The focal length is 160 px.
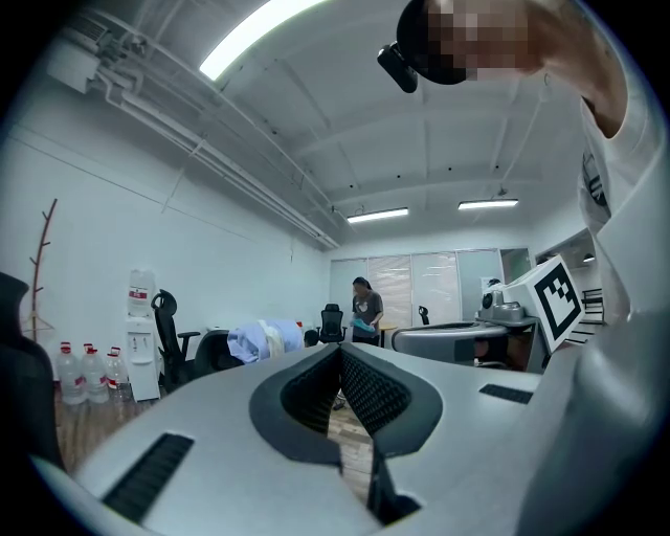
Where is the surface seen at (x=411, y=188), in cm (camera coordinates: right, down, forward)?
(149.8, -155.3, 275.9)

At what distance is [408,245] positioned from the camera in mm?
3581

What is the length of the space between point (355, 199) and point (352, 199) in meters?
0.069

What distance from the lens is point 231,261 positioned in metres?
2.091

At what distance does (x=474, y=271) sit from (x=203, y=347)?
423.5cm

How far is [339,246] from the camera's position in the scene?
422.5 centimetres

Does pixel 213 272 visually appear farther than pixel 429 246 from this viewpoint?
No

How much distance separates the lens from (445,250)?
3195mm

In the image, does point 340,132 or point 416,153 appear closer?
point 340,132

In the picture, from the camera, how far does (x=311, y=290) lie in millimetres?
3858

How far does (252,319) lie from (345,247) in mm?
2864

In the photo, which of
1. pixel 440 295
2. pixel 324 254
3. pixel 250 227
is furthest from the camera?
pixel 324 254

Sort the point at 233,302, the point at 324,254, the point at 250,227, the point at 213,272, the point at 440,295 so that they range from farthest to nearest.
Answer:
the point at 324,254 > the point at 440,295 > the point at 250,227 > the point at 233,302 > the point at 213,272

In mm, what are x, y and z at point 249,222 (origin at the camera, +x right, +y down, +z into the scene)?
(-1435, -753, 2394)

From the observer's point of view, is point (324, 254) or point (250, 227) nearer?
point (250, 227)

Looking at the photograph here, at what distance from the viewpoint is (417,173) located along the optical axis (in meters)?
2.659

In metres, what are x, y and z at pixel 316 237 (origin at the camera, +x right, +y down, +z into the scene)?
(-0.445, -0.708, 3.610)

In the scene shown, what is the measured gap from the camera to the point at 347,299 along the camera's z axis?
3970mm

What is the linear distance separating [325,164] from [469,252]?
11.871 ft

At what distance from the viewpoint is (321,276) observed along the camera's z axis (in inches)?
172.14

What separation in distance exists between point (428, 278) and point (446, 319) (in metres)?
0.986

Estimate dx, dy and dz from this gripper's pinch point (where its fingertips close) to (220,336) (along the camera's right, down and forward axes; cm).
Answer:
(-27.9, 10.9, 19.6)

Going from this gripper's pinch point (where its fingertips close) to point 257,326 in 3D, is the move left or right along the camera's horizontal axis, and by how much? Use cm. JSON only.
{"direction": "left", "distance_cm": 18.7}

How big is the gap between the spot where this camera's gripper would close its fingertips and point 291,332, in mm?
277

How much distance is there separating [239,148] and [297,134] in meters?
0.968

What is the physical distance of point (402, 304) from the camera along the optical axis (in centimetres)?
341.1

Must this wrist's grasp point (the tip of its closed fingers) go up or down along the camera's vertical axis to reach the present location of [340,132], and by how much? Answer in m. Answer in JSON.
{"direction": "up", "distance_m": 2.040}
